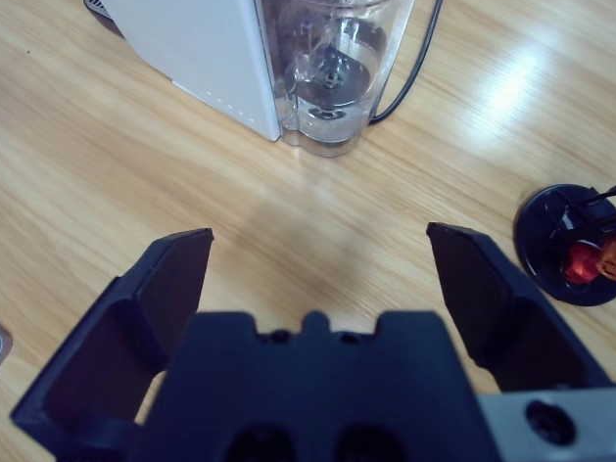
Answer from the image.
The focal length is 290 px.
1. Checking: how far is the round black stand @ (564, 247) from the white coffee machine @ (194, 49)? Tell me briefly.
33.4 cm or so.
2. Work out whether point (599, 104) or the orange capsule @ (583, 260) is the more distant one. Tell me briefly.
Looks like point (599, 104).
3. How far into the scene is the round black stand @ (564, 247), counting from the camera? Tell me briefly.
23.5 cm, roughly.
4. Could you estimate how far the white coffee machine @ (194, 49) is from the camera? Tell me briefly.
The depth is 22.3 cm.
5. Range to point (417, 49)? Tell me briefly.
It's 31.2 cm away.
6. What's the camera's distance to point (595, 88)? Tell me briefly.
About 30.0 cm.
